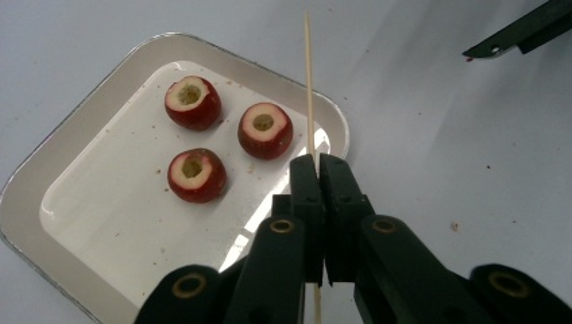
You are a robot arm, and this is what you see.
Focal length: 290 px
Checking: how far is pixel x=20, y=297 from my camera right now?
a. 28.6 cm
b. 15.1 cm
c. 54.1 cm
b
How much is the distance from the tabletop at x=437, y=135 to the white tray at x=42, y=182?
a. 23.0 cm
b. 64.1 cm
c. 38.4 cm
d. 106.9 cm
a
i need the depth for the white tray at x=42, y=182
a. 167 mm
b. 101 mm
a
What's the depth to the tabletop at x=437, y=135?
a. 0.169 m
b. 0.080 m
a
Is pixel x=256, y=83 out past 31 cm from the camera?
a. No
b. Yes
a
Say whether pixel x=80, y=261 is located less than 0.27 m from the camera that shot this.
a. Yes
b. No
a
